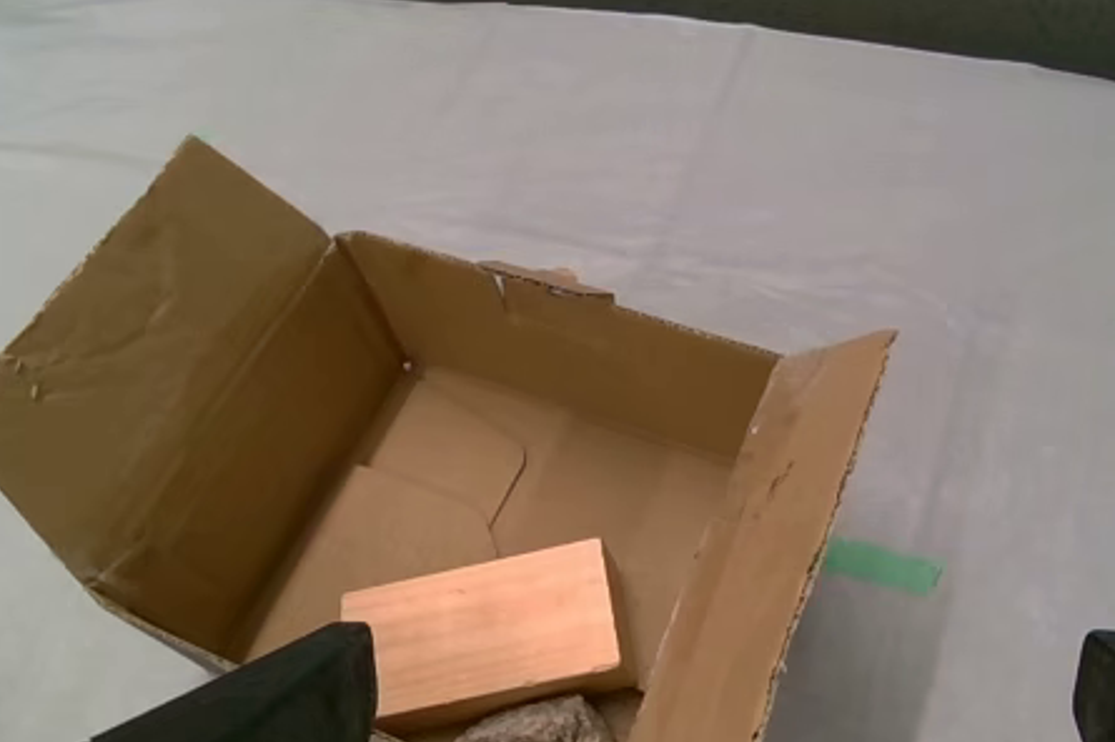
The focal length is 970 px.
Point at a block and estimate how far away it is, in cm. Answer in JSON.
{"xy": [484, 637], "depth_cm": 42.1}
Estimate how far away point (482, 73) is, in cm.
67.0
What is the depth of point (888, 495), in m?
0.483
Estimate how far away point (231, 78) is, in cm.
70.0
